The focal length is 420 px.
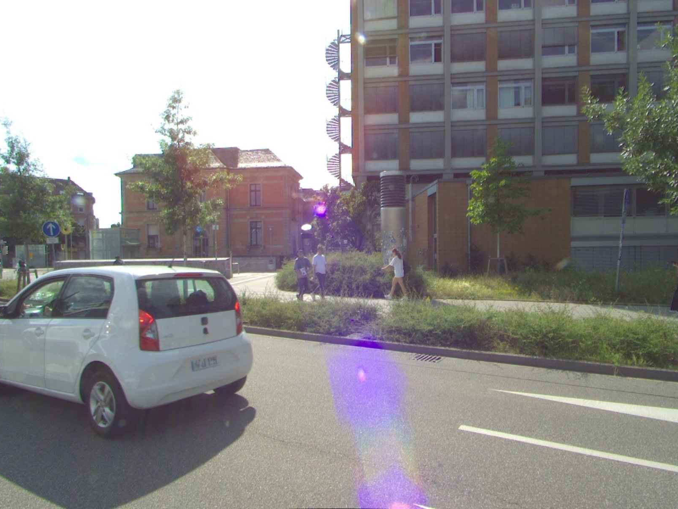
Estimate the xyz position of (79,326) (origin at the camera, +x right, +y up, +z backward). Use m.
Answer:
(-2.40, -0.64, -3.82)

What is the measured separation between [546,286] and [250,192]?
37936 millimetres

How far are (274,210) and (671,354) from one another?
4284cm

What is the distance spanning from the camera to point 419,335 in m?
7.56

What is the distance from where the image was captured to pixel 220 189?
1181 cm

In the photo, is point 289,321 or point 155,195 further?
point 155,195

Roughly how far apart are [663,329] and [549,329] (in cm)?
151

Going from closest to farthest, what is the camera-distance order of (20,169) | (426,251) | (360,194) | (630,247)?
(20,169) < (630,247) < (426,251) < (360,194)

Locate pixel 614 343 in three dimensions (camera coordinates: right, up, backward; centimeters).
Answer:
(409, -127, -620)

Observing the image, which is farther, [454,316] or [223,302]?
[454,316]

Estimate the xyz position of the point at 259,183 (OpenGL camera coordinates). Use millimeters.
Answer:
(-9012, 7629, -46883)

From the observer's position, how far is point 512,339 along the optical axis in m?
6.96

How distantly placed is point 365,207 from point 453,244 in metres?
15.0

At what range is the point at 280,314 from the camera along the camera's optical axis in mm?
9402

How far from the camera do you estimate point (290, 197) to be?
1860 inches

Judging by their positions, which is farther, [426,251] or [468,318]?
[426,251]

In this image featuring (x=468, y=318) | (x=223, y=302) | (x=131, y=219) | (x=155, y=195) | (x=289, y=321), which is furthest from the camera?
(x=131, y=219)

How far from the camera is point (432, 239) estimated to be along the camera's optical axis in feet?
78.5

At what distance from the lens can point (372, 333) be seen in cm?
813

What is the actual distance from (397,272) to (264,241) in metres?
35.0

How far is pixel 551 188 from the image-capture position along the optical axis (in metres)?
20.6

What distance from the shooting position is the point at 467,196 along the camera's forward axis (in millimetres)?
21195

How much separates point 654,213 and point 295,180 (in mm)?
36734
